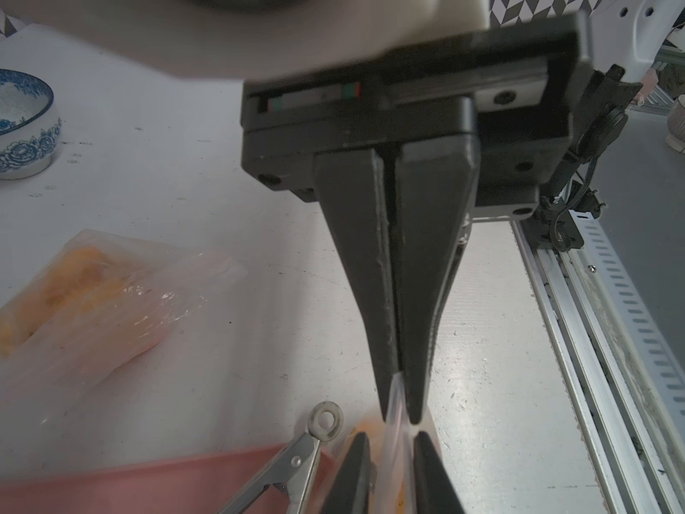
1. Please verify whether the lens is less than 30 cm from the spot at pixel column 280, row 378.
Yes
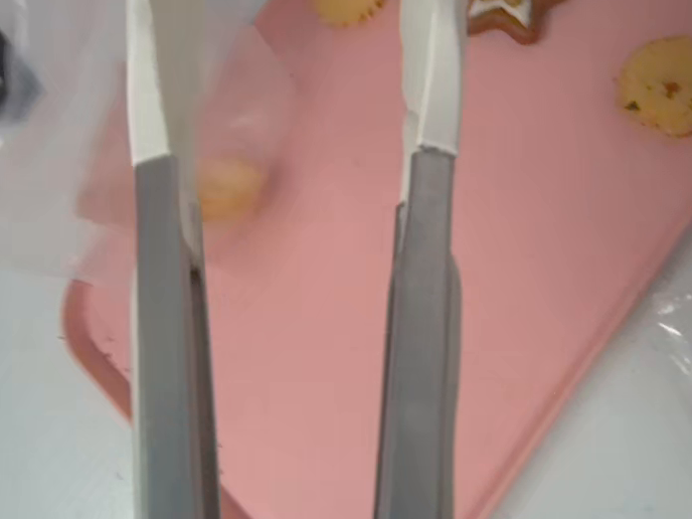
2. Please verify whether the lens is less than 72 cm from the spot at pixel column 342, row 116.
Yes
